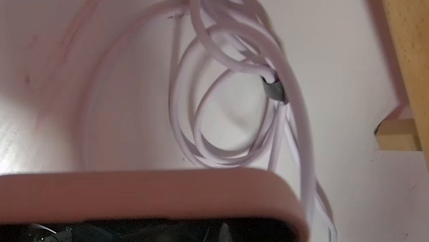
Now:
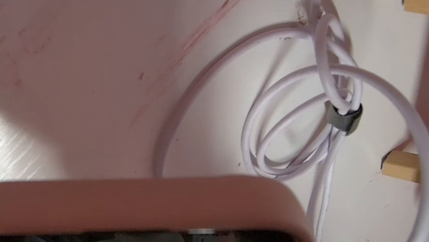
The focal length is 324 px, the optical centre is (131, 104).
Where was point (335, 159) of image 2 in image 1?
[312, 138]
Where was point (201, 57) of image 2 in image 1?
[88, 50]
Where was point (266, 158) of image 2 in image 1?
[212, 147]
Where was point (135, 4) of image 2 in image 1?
out of view
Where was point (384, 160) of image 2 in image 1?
[376, 132]
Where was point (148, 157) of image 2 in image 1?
[69, 163]
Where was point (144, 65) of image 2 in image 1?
[27, 68]
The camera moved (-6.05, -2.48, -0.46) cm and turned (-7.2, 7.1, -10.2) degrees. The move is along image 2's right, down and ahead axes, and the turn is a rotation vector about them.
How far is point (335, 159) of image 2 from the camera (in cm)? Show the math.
Same point in image 1: (312, 138)
Lens distortion: small
Without the rotation = (312, 138) rotated by (7.2, -7.1, 10.2) degrees = (256, 123)
Shift in x = 256 - 335 = -79 px
Pixels from centre = 256 - 131 = 125 px
Depth = (focal length · move right - pixels from centre · move ahead) / shift = (324 · (-6.05) - 125 · (-0.46)) / (-79) = (-1960.2 - (-57.5)) / (-79) = -1902.7 / (-79) = 24.1 cm
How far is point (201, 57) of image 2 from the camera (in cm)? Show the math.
Same point in image 1: (88, 50)
Lens distortion: small
Without the rotation = (88, 50) rotated by (7.2, -7.1, 10.2) degrees = (59, -6)
Shift in x = 59 - 201 = -142 px
Pixels from centre = 59 - 131 = -72 px
Depth = (focal length · move right - pixels from centre · move ahead) / shift = (324 · (-6.05) - (-72) · (-0.46)) / (-142) = (-1960.2 - 33.12) / (-142) = -1993.32 / (-142) = 14.0 cm
